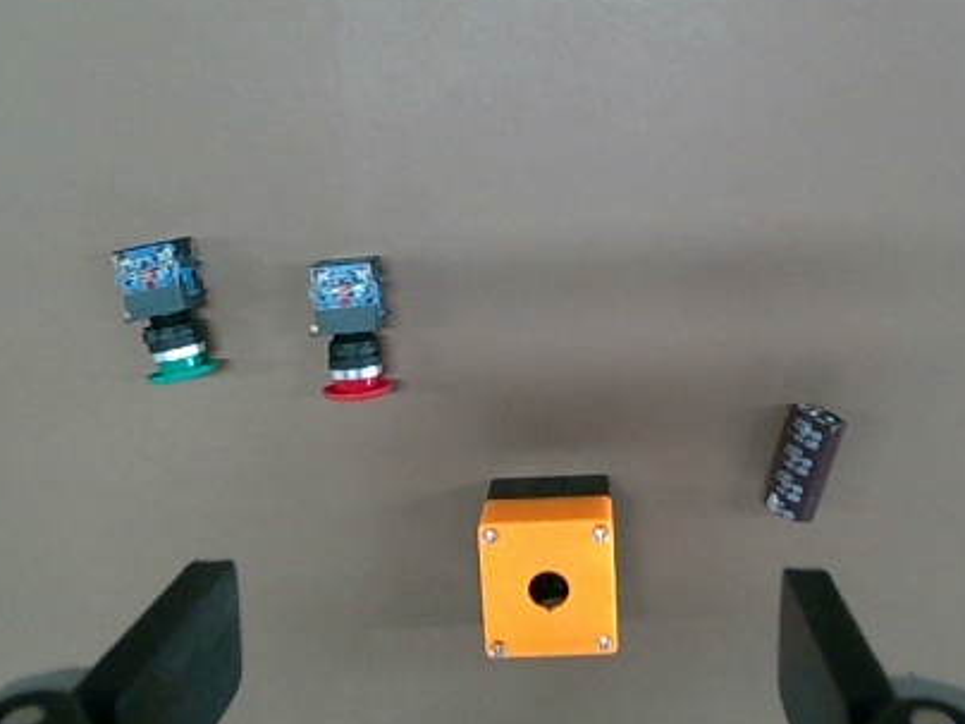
jaw tip to the orange box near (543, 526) distance:
0.340 meters.
